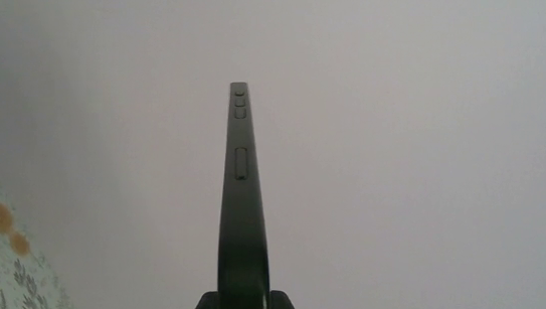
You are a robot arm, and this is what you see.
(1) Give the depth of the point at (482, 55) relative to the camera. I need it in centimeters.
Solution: 45.9 cm
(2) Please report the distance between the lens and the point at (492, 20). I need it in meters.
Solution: 0.451 m
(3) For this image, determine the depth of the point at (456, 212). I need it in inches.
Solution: 19.8 in
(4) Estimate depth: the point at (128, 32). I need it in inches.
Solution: 18.7 in
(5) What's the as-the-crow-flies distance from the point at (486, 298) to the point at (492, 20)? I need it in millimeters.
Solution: 316 mm
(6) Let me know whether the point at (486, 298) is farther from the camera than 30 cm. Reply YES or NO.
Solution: YES
